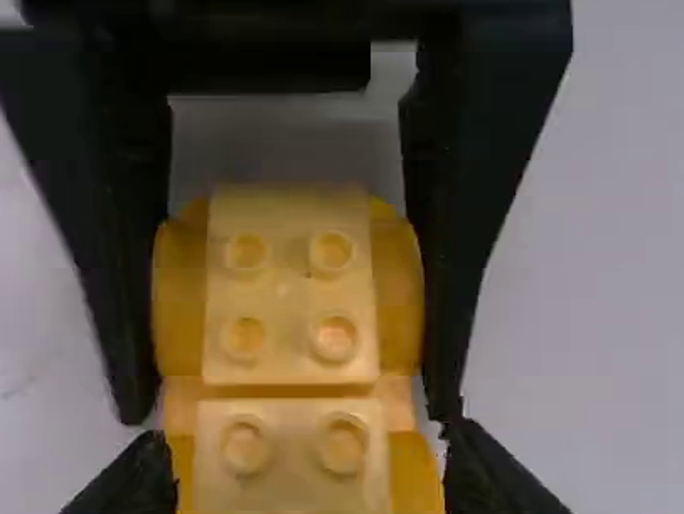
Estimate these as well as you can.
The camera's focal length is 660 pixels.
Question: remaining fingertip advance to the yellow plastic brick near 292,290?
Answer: Around 3.6 cm forward.

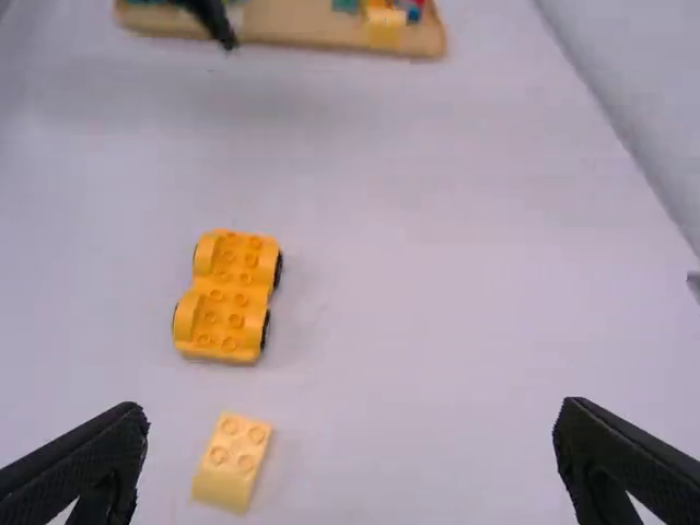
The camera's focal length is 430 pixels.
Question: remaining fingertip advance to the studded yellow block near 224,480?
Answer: Around 9.1 cm forward.

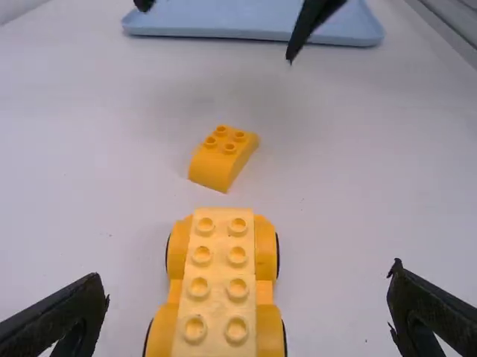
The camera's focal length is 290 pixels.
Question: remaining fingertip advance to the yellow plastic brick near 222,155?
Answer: Around 12.9 cm forward.

